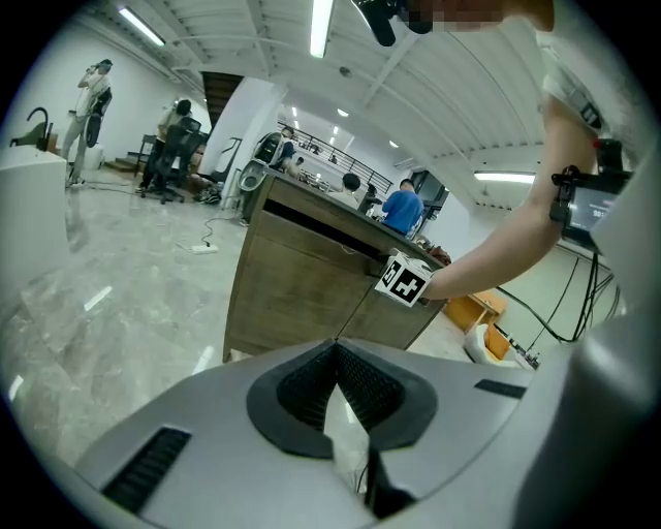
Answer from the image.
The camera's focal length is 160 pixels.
The vector from pixel <224, 269> to the cabinet seen at <301, 289> has a length of 38.9 inches.
Along the viewing axis, pixel <364, 267> lies beyond pixel <392, 268> by 5.7 inches.
The actual distance between pixel <392, 268> and pixel <218, 223> is close to 87.2 inches.
In this image, the depth of pixel <218, 223> is roughly 68.4 inches.
The camera's distance to the cabinet seen at <301, 289> comes out to 17.5 inches.
The estimated depth of pixel <220, 272> from the camera is 40.5 inches.
Judging by eye, pixel <212, 158> is 95.3 inches from the camera.
